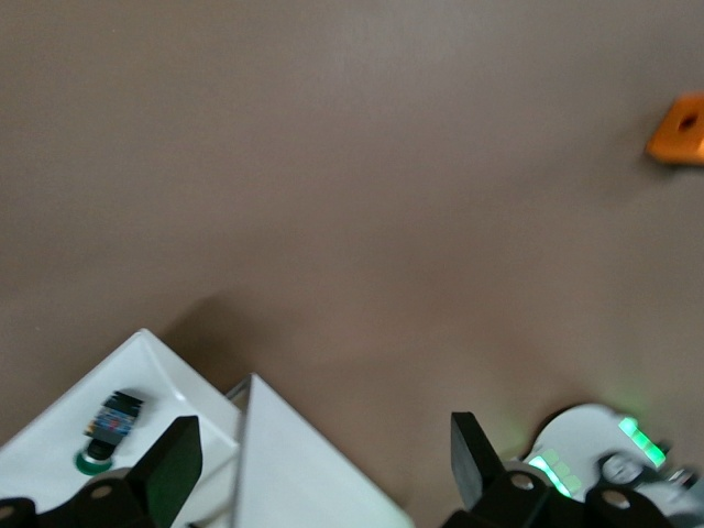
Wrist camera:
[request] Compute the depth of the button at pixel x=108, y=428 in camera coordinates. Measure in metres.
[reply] Roughly 0.421 metres from the viewpoint.
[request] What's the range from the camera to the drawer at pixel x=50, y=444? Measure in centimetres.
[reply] Roughly 43.8 centimetres.
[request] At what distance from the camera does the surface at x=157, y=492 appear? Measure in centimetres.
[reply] 11.7 centimetres from the camera.
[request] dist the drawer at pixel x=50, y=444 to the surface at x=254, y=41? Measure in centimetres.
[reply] 47.2 centimetres
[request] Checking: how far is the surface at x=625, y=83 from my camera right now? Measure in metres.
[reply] It's roughly 0.516 metres from the lens.
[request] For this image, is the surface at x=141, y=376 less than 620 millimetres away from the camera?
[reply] Yes.
